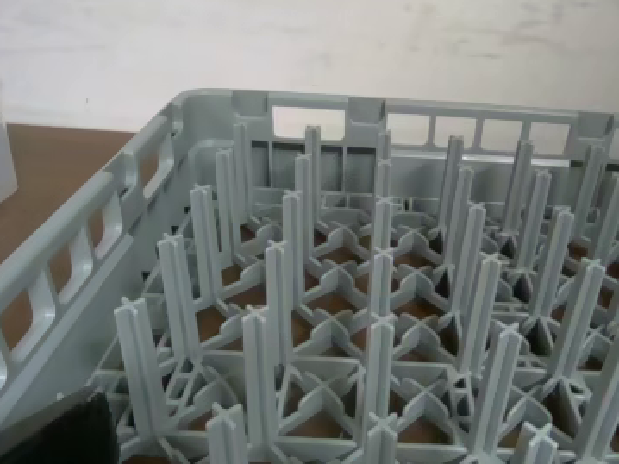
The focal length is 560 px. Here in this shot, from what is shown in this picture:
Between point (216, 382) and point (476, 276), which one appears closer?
point (476, 276)

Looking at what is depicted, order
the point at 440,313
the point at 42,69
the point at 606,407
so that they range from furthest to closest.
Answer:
1. the point at 42,69
2. the point at 440,313
3. the point at 606,407

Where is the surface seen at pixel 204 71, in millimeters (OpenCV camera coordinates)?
(-109, -170, 605)

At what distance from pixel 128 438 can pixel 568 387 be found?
228 millimetres

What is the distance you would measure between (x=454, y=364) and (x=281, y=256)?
0.376 ft

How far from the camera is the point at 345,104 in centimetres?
45.9

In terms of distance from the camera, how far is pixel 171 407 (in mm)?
295

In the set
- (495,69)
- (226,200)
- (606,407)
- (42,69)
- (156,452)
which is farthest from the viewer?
(42,69)

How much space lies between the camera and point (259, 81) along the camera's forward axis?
1.968 ft

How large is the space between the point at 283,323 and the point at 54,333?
111 millimetres

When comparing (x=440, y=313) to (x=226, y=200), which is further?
(x=226, y=200)

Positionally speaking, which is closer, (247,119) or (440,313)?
(440,313)

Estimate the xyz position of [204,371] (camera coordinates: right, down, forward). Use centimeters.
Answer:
(-5.5, 7.5, 31.4)

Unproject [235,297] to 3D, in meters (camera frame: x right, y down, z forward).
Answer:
(-0.048, 0.043, 0.384)

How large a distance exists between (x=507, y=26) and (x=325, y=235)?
0.934ft

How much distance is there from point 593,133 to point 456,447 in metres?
0.310

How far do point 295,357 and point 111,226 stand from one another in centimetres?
12.9

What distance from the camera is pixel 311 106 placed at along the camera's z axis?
46.4 centimetres

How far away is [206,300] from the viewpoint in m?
0.368

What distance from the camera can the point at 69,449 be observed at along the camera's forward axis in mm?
86

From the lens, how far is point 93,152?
60.2 centimetres

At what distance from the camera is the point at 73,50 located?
2.031 feet

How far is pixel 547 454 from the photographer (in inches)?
6.99
